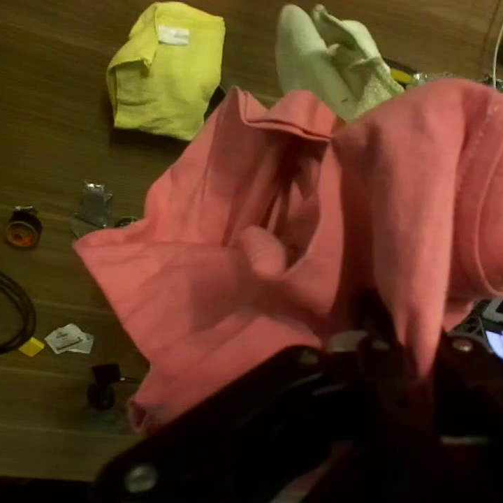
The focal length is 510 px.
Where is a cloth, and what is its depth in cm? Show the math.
Pixel: (162, 77)
Edge pixels: (112, 58), (220, 78)
Apparent span = sqrt((220 - 112)**2 + (78 - 58)**2) = 110 px
Real span ~ 12.9 cm
Distance = focal length * real span / apparent span = 510 * 12.9 / 110 = 59.8 cm
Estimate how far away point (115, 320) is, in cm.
91.3
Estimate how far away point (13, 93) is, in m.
0.682
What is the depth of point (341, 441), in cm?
12.6
